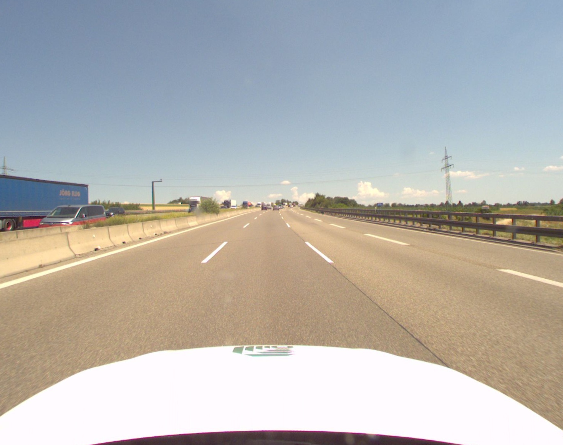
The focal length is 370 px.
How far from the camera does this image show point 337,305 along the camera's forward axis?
5.97 m

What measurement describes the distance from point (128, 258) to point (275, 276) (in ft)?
17.6

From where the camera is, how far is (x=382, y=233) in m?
21.1

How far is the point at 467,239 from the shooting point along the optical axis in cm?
1706

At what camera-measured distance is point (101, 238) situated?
1353 cm

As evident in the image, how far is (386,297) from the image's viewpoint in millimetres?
6394

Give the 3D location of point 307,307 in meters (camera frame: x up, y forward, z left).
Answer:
(-1.27, 5.75, -0.37)

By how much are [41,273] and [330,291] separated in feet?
22.2

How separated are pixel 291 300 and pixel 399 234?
624 inches

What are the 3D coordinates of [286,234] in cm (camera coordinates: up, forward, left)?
(-63, 2148, -22)

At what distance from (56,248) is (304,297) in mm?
8084

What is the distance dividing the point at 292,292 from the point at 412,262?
4.88 metres

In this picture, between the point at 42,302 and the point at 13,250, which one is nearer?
the point at 42,302

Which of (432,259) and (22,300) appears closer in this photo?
(22,300)

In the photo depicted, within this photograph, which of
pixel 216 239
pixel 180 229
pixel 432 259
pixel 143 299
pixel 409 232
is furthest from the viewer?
pixel 180 229

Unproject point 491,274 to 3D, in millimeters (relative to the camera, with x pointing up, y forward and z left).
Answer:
(-1112, 8551, -4570)

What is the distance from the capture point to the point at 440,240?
16663 millimetres

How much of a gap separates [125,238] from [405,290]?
12348 mm

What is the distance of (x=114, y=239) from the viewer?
14.5 meters

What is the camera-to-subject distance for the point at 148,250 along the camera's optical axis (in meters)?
13.2

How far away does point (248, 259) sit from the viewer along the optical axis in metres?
10.9

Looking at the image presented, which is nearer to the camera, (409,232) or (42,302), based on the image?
(42,302)

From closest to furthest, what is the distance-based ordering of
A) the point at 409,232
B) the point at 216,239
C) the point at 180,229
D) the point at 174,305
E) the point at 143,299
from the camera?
the point at 174,305
the point at 143,299
the point at 216,239
the point at 409,232
the point at 180,229
